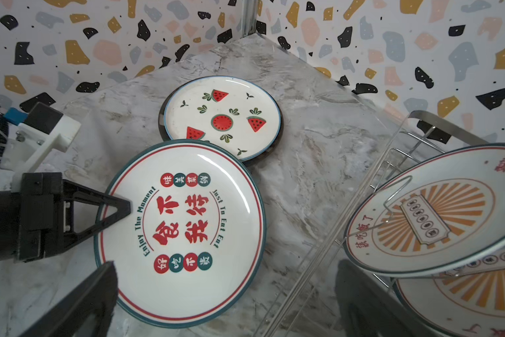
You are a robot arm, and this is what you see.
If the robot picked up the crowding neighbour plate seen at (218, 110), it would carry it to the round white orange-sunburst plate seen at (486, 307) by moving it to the right in the frame.
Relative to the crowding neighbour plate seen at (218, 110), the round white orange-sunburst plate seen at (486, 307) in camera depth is closer.
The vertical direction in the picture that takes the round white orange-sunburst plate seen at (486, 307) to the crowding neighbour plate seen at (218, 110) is up.
